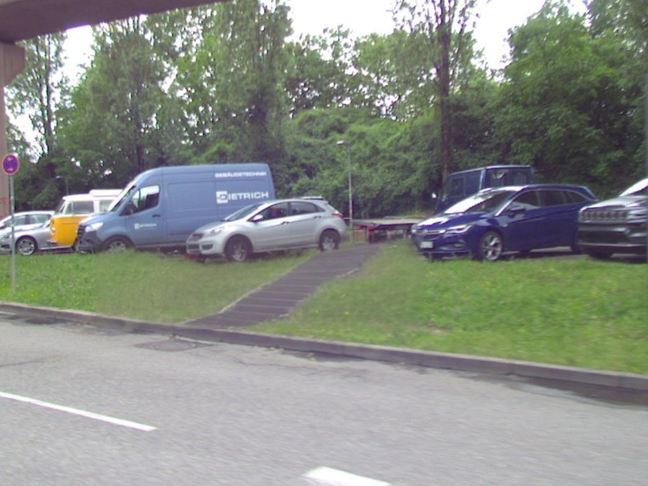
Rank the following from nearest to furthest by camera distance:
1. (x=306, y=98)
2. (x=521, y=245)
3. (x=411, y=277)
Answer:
(x=411, y=277)
(x=521, y=245)
(x=306, y=98)

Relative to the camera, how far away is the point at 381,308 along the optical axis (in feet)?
33.9

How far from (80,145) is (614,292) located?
44.0 meters

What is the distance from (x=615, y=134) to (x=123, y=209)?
25.9 meters

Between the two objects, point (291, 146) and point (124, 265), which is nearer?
point (124, 265)

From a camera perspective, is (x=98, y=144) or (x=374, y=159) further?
(x=98, y=144)

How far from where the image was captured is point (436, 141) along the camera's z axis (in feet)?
120

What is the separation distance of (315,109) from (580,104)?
2435cm

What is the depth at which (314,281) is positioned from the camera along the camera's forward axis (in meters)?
10.6

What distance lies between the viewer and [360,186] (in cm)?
3866

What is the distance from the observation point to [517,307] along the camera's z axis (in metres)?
9.90

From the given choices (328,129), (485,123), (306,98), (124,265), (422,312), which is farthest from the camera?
(306,98)

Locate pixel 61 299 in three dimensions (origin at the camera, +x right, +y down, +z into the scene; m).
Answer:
(-4.97, 1.05, 12.97)

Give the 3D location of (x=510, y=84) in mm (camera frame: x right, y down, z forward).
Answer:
(9579, -8043, 38420)

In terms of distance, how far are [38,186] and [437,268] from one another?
49.9 meters

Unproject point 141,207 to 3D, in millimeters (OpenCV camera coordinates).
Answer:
(-5093, -955, 19303)

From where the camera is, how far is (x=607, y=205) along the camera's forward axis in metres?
13.5

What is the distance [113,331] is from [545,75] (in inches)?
1061

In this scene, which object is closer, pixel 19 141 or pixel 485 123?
pixel 485 123

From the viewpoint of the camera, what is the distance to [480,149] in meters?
37.7

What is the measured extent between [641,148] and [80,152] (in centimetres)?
3348

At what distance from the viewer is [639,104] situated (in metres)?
31.5

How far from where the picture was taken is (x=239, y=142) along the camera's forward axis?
46217 mm
